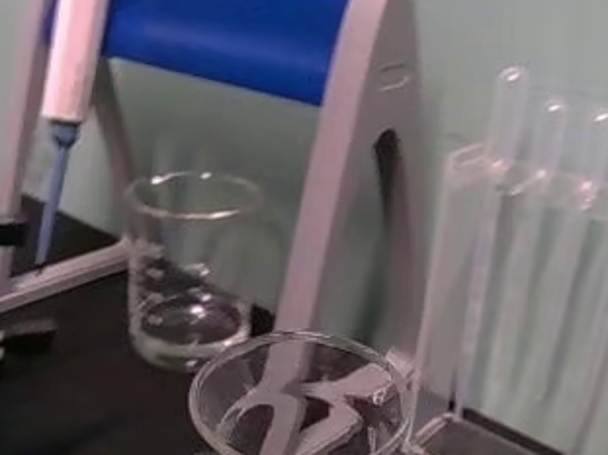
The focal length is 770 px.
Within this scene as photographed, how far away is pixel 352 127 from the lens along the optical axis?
1.242 ft

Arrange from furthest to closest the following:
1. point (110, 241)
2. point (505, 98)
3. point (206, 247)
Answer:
point (110, 241) > point (206, 247) > point (505, 98)

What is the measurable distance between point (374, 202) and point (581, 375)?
16.6 centimetres

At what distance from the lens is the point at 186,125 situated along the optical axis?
61.3 centimetres

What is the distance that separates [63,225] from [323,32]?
0.424 m

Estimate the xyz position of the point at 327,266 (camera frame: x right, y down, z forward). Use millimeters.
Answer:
(12, 20, 396)

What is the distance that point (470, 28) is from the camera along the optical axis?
44.5 centimetres

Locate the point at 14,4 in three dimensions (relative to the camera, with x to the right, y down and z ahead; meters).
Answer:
(-0.274, -0.211, 0.717)

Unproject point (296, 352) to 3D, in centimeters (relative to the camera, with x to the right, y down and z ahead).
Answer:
(-0.2, 2.7, 16.7)

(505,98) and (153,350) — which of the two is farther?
(153,350)

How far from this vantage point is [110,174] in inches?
27.43

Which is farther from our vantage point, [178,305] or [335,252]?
[178,305]

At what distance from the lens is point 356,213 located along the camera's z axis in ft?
1.737

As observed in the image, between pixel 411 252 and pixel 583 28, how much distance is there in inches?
6.17

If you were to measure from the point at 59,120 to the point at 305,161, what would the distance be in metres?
0.170

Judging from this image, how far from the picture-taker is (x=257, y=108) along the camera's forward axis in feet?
1.844

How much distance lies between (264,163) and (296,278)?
0.191 m

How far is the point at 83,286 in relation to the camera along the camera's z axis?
0.621 m

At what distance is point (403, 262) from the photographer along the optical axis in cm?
47.7

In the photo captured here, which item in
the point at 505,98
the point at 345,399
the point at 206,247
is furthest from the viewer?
the point at 206,247

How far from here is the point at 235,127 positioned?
581 mm

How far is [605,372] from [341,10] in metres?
0.246

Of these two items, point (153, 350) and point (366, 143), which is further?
point (153, 350)
